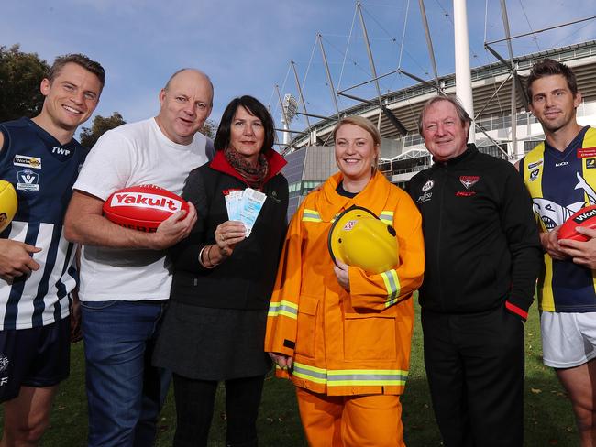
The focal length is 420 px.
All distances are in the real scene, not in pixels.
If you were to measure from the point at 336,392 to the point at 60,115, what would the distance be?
103 inches

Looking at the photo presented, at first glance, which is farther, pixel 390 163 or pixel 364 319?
pixel 390 163

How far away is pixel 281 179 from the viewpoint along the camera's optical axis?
314 centimetres

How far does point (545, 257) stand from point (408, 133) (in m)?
65.0

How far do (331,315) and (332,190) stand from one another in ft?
2.83

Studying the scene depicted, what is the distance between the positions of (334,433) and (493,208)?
187 cm

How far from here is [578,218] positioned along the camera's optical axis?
2809mm

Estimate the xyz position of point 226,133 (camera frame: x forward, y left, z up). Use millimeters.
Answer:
(2893, 490, 615)

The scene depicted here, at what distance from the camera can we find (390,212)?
2.77 metres

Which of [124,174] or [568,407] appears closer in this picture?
[124,174]

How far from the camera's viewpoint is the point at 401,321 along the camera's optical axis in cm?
272

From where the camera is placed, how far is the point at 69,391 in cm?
575

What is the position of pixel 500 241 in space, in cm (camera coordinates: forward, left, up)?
(292, -139, -12)

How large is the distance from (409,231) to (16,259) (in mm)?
2420

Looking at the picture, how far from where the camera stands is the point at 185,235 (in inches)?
98.4

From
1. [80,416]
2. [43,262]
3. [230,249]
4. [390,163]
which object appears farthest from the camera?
[390,163]

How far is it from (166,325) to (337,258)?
45.9 inches

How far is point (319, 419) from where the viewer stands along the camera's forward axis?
2773 mm

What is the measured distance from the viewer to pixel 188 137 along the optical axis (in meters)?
3.02

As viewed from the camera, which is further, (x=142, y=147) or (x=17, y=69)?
(x=17, y=69)

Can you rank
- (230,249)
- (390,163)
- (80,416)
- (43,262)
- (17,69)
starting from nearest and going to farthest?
(230,249)
(43,262)
(80,416)
(17,69)
(390,163)

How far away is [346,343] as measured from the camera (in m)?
2.63

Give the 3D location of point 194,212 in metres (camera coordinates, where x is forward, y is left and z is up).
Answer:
(2.50, 0.61, 0.06)
